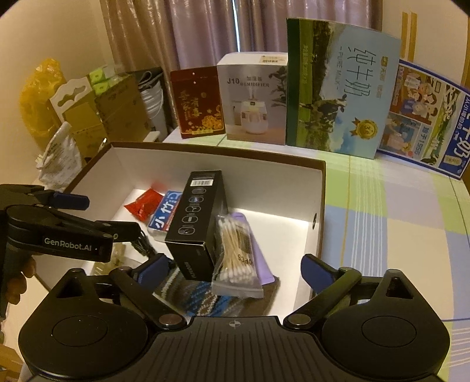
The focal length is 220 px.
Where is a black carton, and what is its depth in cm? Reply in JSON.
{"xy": [191, 243], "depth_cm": 21.3}
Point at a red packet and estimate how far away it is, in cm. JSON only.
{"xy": [196, 93], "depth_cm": 43.1}
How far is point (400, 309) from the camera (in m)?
0.05
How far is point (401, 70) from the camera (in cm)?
27.1
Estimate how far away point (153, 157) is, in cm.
32.3
